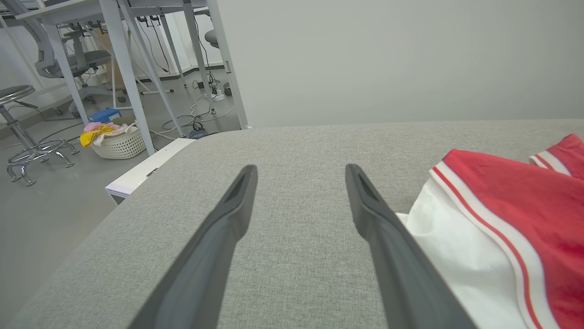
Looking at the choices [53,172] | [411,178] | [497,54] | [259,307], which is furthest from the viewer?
[53,172]

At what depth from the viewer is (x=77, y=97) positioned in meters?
1.321

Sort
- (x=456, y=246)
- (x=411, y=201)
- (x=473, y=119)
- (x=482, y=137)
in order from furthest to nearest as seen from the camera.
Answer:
1. (x=473, y=119)
2. (x=482, y=137)
3. (x=411, y=201)
4. (x=456, y=246)

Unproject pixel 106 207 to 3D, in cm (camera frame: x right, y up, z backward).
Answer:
(-76.9, -20.9, -90.2)

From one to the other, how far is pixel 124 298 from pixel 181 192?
0.472 feet

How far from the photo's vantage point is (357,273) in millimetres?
187

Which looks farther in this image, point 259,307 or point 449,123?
point 449,123

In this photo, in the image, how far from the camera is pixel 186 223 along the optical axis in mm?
266

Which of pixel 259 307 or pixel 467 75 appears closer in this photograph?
pixel 259 307

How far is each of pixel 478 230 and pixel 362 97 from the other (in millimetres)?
513

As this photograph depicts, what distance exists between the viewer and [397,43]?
530 millimetres

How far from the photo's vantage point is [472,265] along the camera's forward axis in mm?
150

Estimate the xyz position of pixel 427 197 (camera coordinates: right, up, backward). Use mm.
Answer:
(123, -35, -197)

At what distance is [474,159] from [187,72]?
3213mm

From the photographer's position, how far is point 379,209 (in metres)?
0.076

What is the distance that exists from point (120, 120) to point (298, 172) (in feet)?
4.838

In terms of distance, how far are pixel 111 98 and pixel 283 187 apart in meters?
2.846

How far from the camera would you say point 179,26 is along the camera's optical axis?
8.598 feet

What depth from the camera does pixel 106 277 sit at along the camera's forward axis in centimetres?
22.4

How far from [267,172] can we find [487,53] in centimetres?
59.1

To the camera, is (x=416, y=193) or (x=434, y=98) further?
(x=434, y=98)

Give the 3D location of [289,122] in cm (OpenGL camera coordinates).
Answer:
(-0.6, 11.5, -72.0)

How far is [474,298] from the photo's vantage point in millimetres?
157
